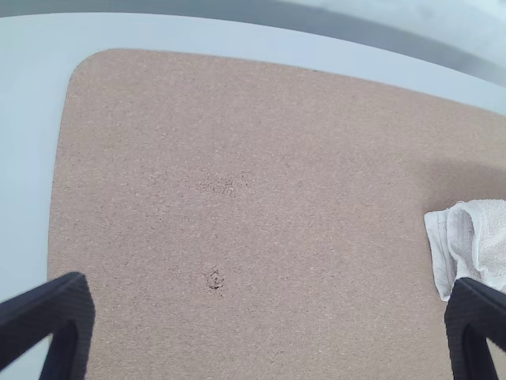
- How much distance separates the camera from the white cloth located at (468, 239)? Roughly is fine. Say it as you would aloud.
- Three hundred forty-six millimetres.
